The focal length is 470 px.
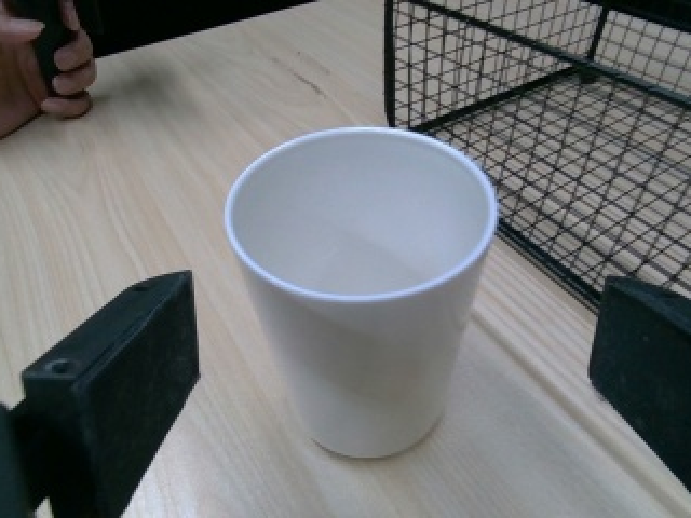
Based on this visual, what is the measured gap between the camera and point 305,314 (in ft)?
0.363

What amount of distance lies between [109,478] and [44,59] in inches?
15.04

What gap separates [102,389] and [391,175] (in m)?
0.115

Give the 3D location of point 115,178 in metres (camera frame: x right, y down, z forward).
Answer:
(-0.155, -0.055, 0.317)

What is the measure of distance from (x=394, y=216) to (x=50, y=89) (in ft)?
1.101

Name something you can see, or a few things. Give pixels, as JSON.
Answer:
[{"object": "cup", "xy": [363, 285]}]

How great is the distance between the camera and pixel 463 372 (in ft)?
0.667

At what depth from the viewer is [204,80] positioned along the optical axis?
413 mm

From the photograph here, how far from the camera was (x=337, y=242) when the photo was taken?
0.174 meters

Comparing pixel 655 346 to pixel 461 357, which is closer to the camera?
pixel 655 346

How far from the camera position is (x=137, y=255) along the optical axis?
0.263 meters

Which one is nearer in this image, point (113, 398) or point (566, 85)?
point (113, 398)

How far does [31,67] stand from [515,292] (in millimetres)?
380

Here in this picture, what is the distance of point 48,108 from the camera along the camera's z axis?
0.362 meters

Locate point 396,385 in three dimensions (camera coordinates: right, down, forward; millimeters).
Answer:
(15, 36, 135)

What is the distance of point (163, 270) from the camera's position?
25.5 centimetres

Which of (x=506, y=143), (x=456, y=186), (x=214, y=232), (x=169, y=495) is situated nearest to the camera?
(x=456, y=186)

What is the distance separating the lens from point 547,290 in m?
0.233
